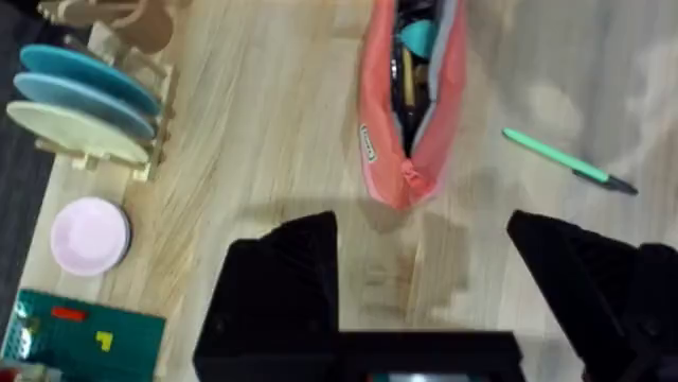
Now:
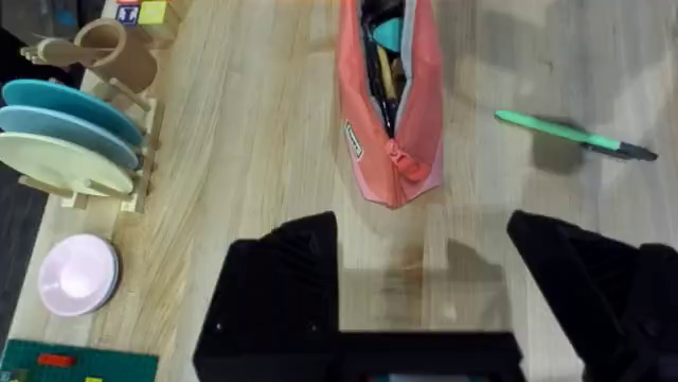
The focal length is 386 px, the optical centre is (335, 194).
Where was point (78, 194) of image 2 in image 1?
[89, 157]
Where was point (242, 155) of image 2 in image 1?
[255, 137]
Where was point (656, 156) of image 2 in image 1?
[636, 192]
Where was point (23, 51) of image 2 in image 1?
[41, 8]
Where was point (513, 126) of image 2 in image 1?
[516, 144]
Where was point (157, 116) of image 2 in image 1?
[172, 84]
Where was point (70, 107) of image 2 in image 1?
[93, 80]
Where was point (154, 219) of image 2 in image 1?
[165, 189]
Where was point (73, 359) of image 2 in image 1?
[84, 314]
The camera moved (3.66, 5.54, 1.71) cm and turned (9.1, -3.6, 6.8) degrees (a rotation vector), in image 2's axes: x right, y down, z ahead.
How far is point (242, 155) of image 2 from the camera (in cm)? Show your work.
Match in image 1: (255, 137)
Lens distortion: small
Without the rotation = (255, 137) rotated by (-9.1, 3.6, -6.8) degrees = (278, 207)
Parallax in y = 207 - 155 = 52 px
Pixels from centre = 207 - 194 = 13 px
Depth = (focal length · move down - pixels from centre · move ahead) / parallax = (386 · 5.54 - 13 · 1.71) / 52 = (2138.44 - 22.23) / 52 = 2116.21 / 52 = 40.7 cm
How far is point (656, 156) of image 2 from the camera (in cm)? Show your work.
Match in image 1: (636, 192)
Lens distortion: small
Without the rotation = (636, 192) rotated by (-9.1, 3.6, -6.8) degrees = (680, 216)
Parallax in y = 216 - 156 = 60 px
Pixels from centre = 216 - 194 = 22 px
Depth = (focal length · move down - pixels from centre · move ahead) / parallax = (386 · 5.54 - 22 · 1.71) / 60 = (2138.44 - 37.62) / 60 = 2100.82 / 60 = 35.0 cm
